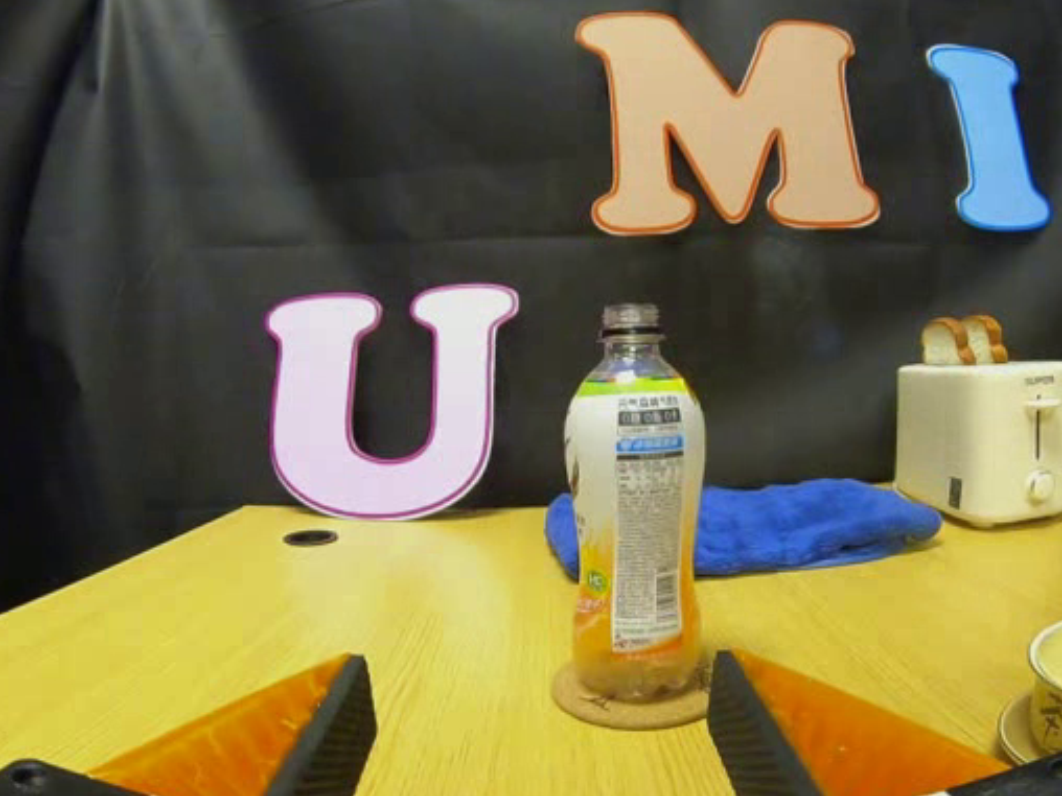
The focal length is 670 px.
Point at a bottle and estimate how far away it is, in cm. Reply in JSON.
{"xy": [632, 441], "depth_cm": 26.1}
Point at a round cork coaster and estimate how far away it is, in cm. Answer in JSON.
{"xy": [613, 713], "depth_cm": 27.1}
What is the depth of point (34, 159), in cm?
63.8
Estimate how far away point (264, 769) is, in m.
0.09
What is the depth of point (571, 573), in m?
0.49
